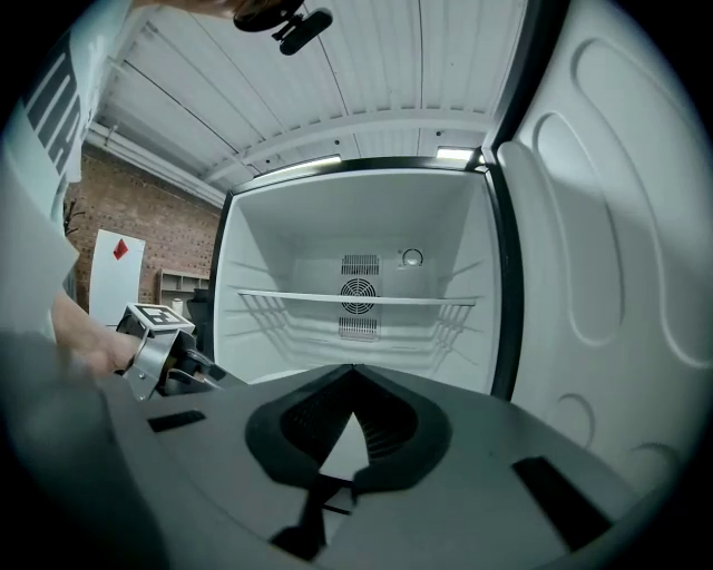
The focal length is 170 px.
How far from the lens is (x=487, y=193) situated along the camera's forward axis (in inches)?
6.02

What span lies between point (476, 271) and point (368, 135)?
217.5 cm

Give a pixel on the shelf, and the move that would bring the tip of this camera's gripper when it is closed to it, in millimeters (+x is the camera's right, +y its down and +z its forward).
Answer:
[358, 298], offset (11, -31, 110)

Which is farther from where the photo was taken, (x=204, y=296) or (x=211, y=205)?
(x=211, y=205)

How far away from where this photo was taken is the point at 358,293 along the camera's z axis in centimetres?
38.3

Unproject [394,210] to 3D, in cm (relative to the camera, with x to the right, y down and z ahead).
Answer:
(6.4, -11.5, 25.5)

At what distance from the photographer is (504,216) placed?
0.396 feet

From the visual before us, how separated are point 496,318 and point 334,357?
0.341m

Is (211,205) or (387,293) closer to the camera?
(387,293)

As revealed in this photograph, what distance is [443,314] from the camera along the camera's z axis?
0.289 meters

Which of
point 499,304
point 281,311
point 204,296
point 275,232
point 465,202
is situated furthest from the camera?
point 204,296

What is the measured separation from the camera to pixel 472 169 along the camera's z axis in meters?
0.161

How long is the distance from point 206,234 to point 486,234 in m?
3.488

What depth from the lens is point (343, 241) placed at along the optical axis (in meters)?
0.387

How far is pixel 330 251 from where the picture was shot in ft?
1.337

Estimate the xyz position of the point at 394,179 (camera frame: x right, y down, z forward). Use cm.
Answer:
(5.1, -13.0, 19.1)

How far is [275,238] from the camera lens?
0.341 meters

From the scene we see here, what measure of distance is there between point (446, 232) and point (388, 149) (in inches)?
85.79
